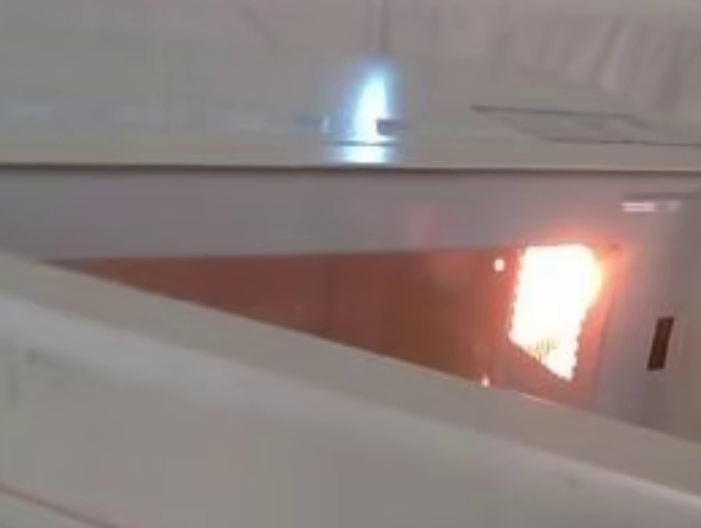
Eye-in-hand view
Query: Please compare point (696,255) and point (212,155) and say which is nearer to the camera.
Result: Point (212,155).
Query: From this vantage point, how far off is point (637,71)?
Result: Approximately 0.809m.
Query: distance camera point (531,115)
Result: Approximately 0.475m.
Query: From the viewpoint of this shot, is point (347,169) under 0.8m away?
Result: Yes.
Query: Give the depth of point (621,242) relative to the camera.
Result: Approximately 0.399m.
Query: What's the z-distance of point (558,47) from the camera?
Result: Approximately 0.765m.
